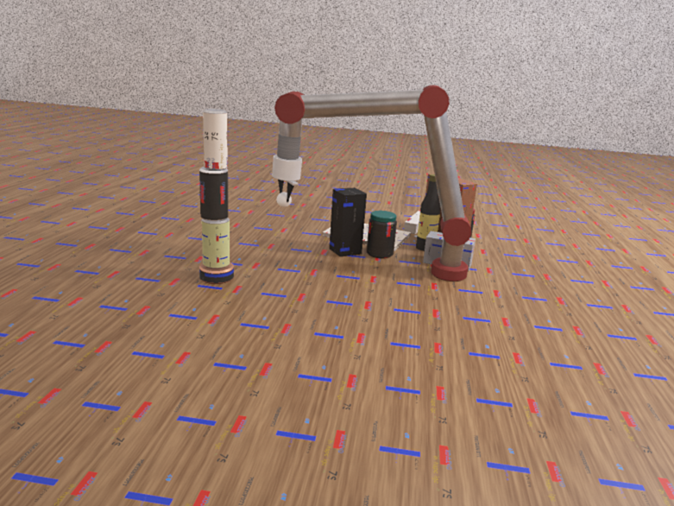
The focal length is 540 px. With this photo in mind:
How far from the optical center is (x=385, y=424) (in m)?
0.866

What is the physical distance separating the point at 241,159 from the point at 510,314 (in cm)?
187.3

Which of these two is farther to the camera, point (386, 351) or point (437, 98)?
point (437, 98)

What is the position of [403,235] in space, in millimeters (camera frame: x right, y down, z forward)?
(215, -57, 1738)

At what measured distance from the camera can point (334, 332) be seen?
3.726ft

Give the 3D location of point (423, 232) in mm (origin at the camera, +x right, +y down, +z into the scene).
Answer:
(262, -62, 1631)

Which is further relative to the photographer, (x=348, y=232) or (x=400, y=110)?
(x=348, y=232)

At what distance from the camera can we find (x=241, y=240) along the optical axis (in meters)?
1.634

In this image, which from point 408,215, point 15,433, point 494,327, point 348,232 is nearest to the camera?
point 15,433

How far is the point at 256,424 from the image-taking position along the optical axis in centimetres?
84.6

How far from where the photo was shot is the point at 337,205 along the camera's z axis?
1530 mm

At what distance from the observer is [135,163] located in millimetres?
2531

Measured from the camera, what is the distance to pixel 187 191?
2128mm

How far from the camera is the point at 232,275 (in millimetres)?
1350

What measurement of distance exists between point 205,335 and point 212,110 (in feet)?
1.662

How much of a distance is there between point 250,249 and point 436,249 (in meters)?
0.535

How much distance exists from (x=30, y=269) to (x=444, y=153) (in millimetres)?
1068
